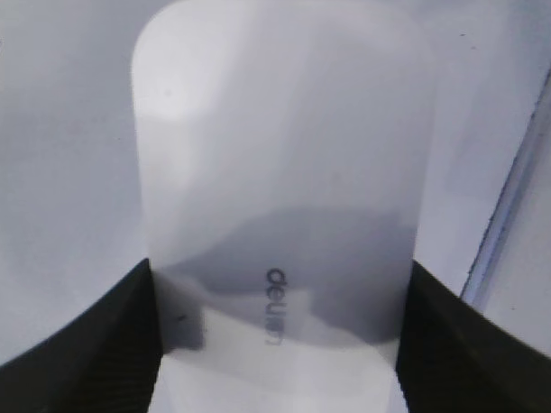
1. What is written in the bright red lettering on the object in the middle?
The lettering is grey, not red; it seems to read "deum".
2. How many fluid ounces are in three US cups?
Three US cups hold 24 US fluid ounces.
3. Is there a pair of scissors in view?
No, none in view.
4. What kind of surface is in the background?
It is a plain, pale, whitish surface with a few small specks on it.
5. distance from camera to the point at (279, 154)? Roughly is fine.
89 mm
